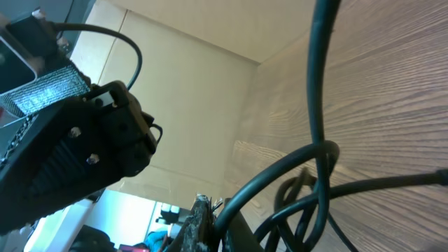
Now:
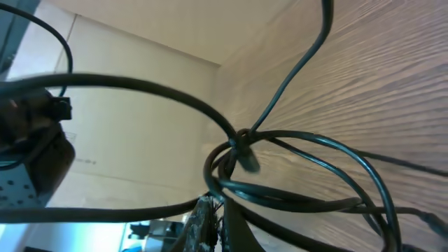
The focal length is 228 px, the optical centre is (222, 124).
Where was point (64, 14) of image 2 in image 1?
[116, 9]
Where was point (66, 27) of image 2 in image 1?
[118, 22]
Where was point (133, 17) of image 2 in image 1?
[179, 14]
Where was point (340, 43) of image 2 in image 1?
[403, 51]
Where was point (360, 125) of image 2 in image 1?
[421, 142]
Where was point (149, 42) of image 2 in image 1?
[191, 38]
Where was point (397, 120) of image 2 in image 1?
out of view
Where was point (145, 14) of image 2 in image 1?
[191, 11]
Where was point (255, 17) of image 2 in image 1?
[303, 18]
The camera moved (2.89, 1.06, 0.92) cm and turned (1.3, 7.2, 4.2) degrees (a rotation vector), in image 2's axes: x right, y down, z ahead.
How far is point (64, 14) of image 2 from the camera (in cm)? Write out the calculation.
Same point in image 1: (116, 9)
Lens distortion: small
With the camera's turn undone = (116, 9) rotated by (-1.3, -7.2, -4.2) degrees = (72, 17)
Parallax in x = 72 − 64 = 8 px, too small to triangulate
Depth by eye ≈ 96.6 cm
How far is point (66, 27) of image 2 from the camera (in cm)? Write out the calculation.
Same point in image 1: (118, 22)
Lens distortion: small
With the camera's turn undone = (118, 22) rotated by (-1.3, -7.2, -4.2) degrees = (75, 31)
Parallax in x = 75 − 66 = 9 px, too small to triangulate
Depth by eye ≈ 96.3 cm
